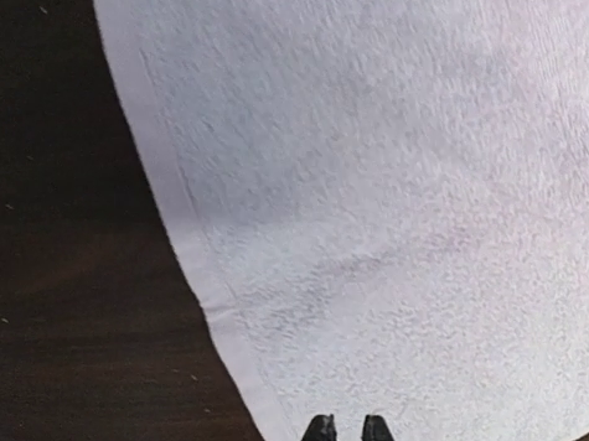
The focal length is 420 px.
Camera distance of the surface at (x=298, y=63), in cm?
It's 14.4 cm away.
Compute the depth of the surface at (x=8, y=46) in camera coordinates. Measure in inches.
Estimated at 5.6 in.
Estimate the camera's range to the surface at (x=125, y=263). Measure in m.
Estimated at 0.166 m.
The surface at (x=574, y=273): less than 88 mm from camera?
no
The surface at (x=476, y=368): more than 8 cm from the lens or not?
yes
